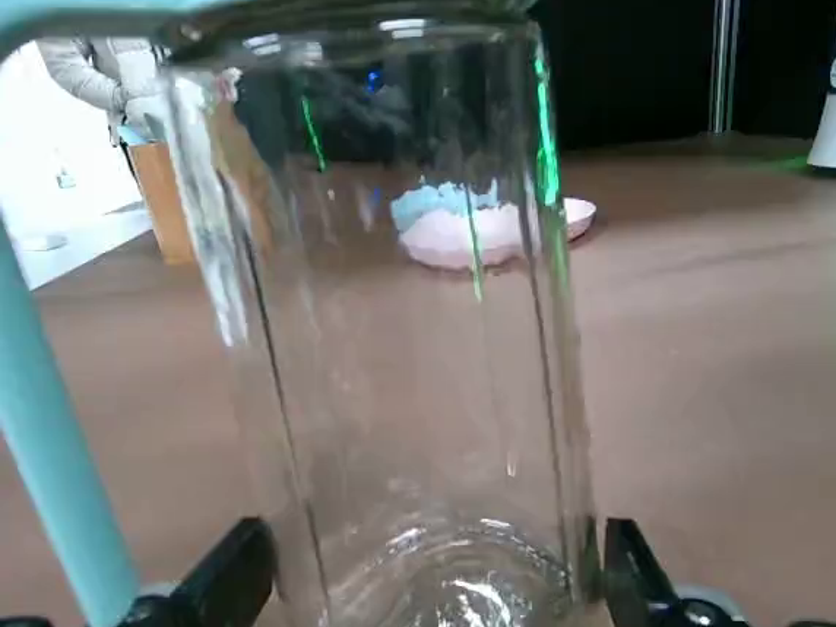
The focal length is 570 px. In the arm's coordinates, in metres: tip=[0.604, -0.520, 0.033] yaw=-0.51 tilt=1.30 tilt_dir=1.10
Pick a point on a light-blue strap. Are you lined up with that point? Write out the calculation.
Light-blue strap: pixel (40, 428)
Spot straight below the gripper: (440, 526)
Error right in the image ≈ -0.050 m
Error up in the image ≈ -0.048 m (measured parallel to the ground, though from here the point appears above the landing spot)
Image right, in the arm's axes = (cos(yaw), sin(yaw)) = (cos(-0.51), sin(-0.51)) = (0.873, -0.488)
Image up, in the arm's axes = (-sin(yaw), cos(yaw)) = (0.488, 0.873)
Move = error right × image right + error up × image up = -0.050 × (0.873, -0.488) + (-0.048) × (0.488, 0.873) = (-0.067, -0.018) m
New position = tip + move = (0.604, -0.520) + (-0.067, -0.018) = (0.537, -0.538) m
Length of the move = √((-0.067)² + (-0.018)²) = 0.069 m
Lined up (within 0.02 m)? 0.069 ≥ 0.02, so no
